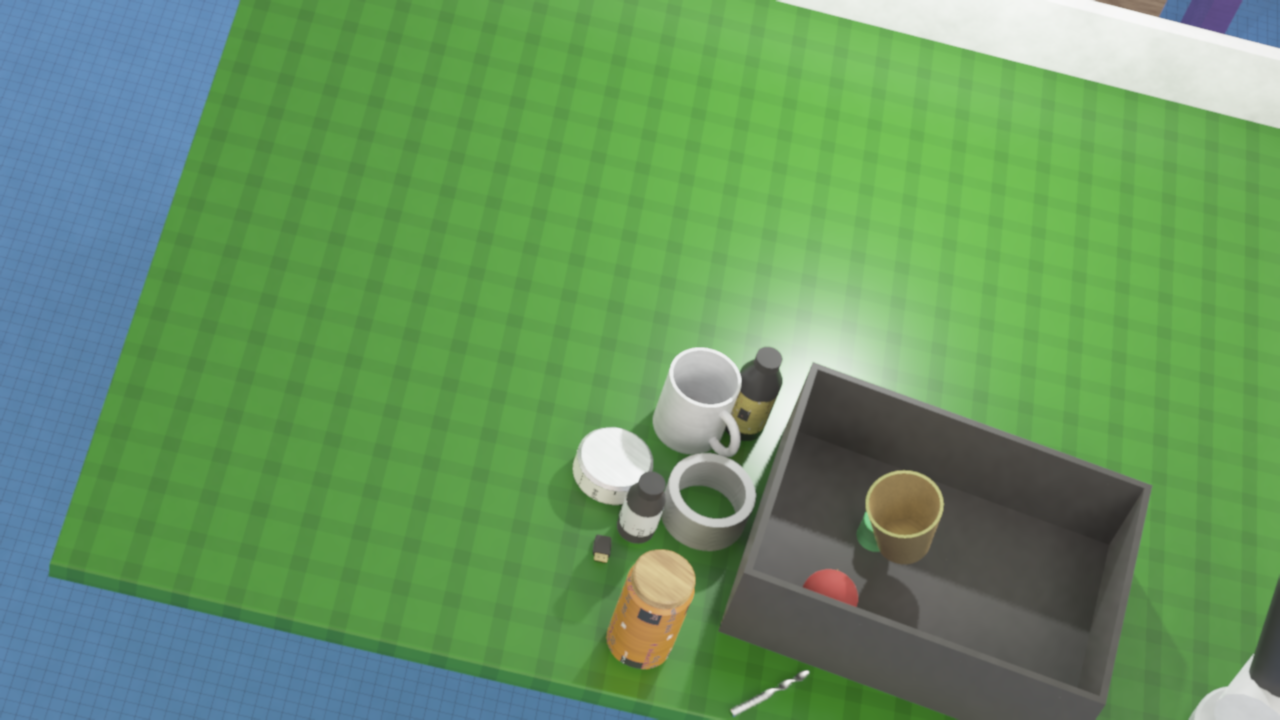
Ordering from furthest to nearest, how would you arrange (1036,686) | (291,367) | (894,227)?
(894,227), (291,367), (1036,686)

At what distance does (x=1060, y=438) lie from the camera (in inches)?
126.50

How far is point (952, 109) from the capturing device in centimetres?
349.7

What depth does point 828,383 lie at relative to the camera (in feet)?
10.037

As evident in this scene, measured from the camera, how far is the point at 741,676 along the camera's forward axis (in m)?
2.931

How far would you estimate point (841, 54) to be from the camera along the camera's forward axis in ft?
11.534

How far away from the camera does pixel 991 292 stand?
3326 millimetres

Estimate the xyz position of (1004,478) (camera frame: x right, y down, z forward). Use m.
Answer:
(0.410, 0.133, 3.096)

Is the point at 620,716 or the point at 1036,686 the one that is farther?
the point at 620,716

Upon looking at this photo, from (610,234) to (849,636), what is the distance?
625 millimetres

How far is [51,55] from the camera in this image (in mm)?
4223

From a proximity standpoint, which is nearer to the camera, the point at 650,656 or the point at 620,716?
the point at 650,656

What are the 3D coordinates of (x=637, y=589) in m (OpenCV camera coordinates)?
(-0.003, 0.235, 2.812)

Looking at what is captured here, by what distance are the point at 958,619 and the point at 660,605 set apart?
39.7 cm

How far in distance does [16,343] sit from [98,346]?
114 mm

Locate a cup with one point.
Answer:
(904, 515)

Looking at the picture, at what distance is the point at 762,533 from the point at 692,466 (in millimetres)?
161

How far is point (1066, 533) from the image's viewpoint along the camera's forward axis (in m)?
3.128

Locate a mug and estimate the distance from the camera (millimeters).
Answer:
[698,403], 3019 millimeters
